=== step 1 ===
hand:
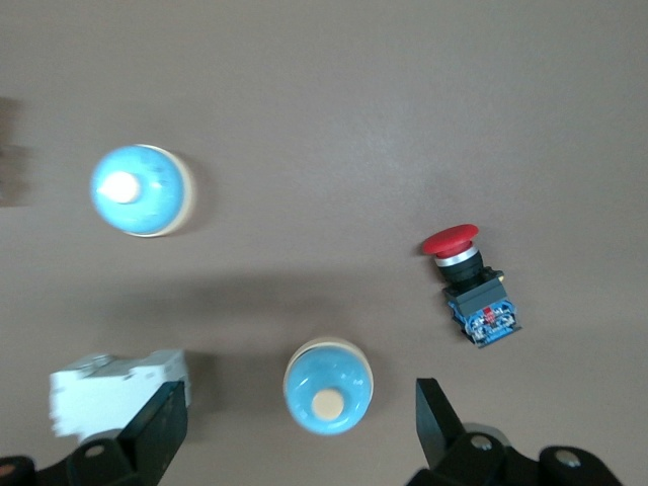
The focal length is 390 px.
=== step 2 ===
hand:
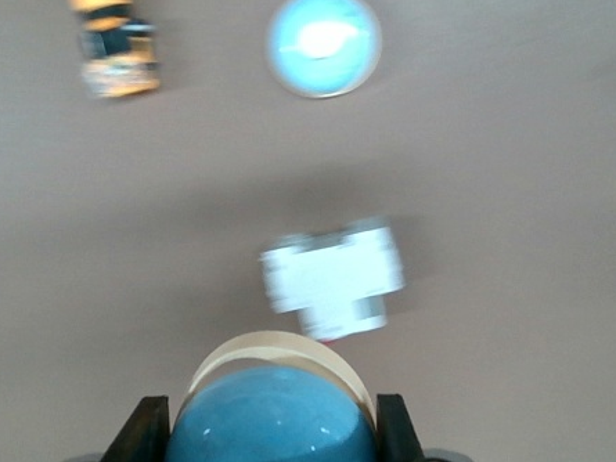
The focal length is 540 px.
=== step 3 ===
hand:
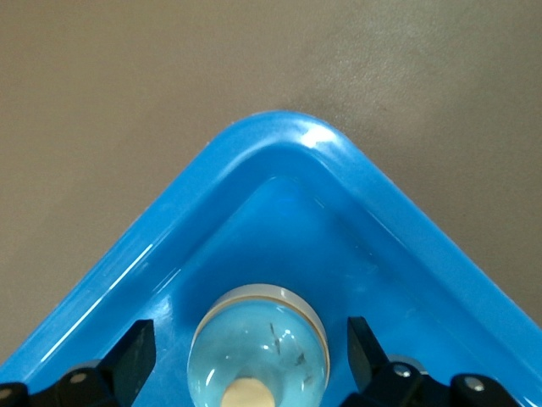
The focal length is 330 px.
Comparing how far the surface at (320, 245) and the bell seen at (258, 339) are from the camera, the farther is the surface at (320, 245).
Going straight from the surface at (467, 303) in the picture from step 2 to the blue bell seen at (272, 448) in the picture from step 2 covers 0.276 m.
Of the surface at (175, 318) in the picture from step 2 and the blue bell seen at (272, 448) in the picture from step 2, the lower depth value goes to the blue bell seen at (272, 448) in the picture from step 2.
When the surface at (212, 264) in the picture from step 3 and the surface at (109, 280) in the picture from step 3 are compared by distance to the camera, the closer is the surface at (109, 280) in the picture from step 3.
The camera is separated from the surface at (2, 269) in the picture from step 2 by 0.400 m.
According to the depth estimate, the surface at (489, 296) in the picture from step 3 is 0.123 m from the camera.
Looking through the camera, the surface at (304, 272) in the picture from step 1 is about 0.286 m away.
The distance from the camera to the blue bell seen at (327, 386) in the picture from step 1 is 0.254 m.
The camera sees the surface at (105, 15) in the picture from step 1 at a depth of 0.274 m.
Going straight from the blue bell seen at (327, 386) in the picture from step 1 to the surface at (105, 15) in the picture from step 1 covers 0.299 m.
